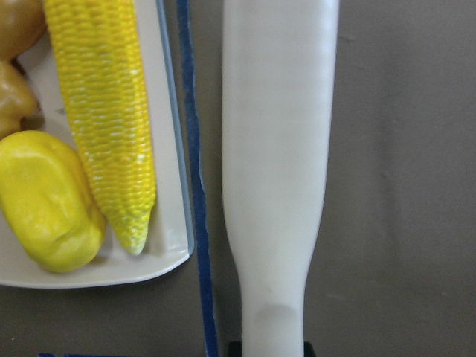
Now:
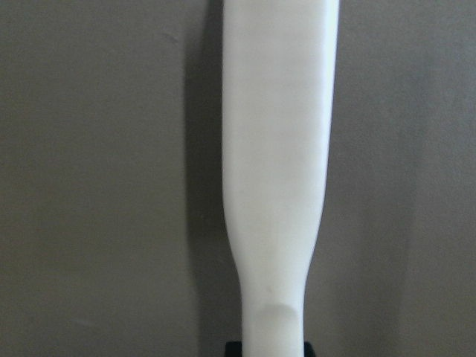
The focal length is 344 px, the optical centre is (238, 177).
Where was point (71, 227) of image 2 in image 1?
hidden
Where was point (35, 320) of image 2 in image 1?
hidden
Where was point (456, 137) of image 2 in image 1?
out of view
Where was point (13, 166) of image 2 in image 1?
hidden
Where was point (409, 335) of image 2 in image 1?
out of view
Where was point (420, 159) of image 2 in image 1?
out of view
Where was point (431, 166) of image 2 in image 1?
out of view
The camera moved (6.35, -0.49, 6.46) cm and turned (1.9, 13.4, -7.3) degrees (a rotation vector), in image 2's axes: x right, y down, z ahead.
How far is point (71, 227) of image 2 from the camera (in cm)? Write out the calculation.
In image 1: hidden, so can't triangulate
Depth ≈ 18.1 cm
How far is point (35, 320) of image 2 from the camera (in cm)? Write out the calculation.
In image 1: hidden, so can't triangulate
Depth ≈ 18.6 cm
